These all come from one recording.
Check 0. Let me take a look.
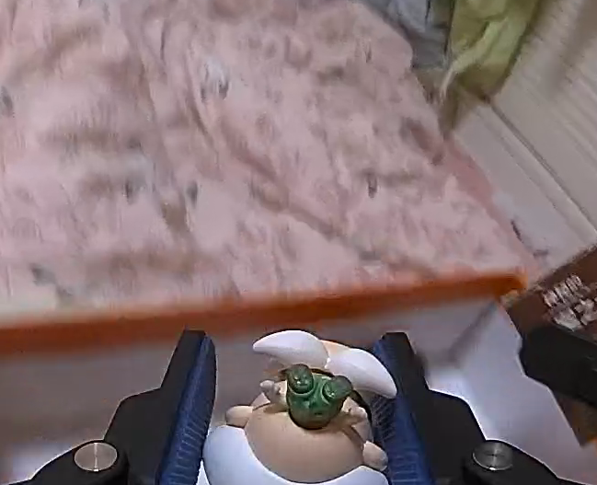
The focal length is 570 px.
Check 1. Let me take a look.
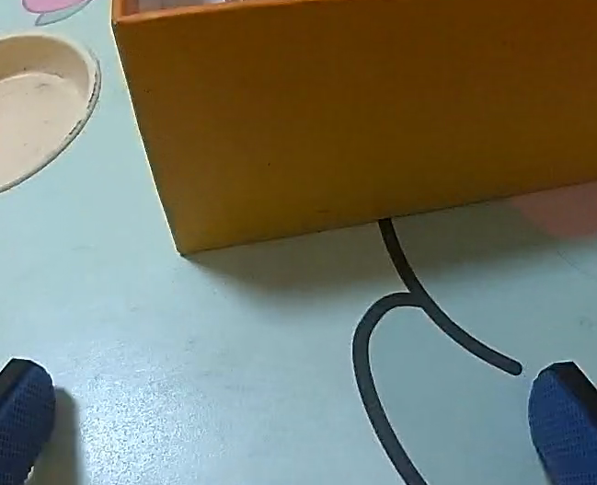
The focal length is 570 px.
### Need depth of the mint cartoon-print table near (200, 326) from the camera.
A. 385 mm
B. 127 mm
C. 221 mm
B. 127 mm

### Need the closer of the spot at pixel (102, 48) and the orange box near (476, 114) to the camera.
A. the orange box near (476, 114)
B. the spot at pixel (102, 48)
A. the orange box near (476, 114)

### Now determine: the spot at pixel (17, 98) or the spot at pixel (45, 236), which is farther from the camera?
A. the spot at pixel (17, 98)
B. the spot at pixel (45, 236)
A. the spot at pixel (17, 98)

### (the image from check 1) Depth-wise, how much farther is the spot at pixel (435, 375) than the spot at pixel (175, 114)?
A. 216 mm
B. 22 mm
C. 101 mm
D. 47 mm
B. 22 mm

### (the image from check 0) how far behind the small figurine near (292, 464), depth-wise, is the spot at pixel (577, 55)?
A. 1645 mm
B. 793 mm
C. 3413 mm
B. 793 mm

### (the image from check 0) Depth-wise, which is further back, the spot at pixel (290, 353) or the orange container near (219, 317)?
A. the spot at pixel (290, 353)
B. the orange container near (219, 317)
B. the orange container near (219, 317)

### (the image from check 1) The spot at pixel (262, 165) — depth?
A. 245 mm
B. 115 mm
B. 115 mm

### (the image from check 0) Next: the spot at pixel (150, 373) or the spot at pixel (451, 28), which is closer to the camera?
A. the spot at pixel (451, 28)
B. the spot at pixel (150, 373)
B. the spot at pixel (150, 373)

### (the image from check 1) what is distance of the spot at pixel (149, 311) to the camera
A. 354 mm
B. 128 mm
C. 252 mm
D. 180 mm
B. 128 mm

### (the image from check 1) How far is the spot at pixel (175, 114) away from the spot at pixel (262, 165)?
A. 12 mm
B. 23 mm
B. 23 mm

